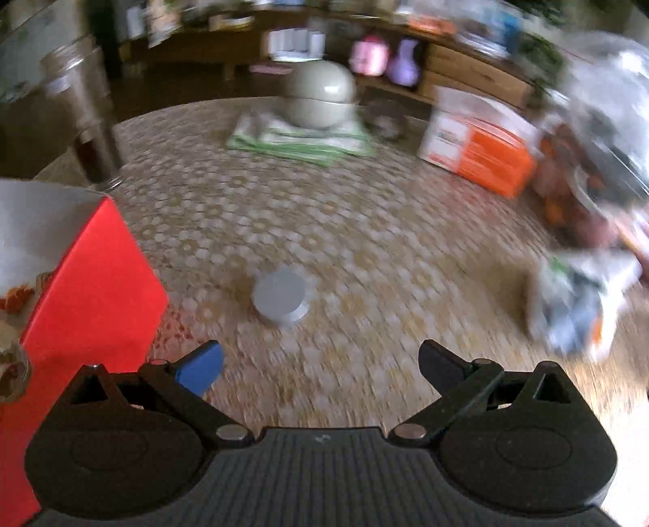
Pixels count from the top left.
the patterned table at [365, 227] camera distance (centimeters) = 27.6
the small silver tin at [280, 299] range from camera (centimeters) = 21.1
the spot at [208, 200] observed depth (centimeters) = 27.8
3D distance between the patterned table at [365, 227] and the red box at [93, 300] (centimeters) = 22.6
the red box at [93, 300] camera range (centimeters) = 12.5
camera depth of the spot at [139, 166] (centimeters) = 30.3
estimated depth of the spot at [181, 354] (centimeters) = 19.2
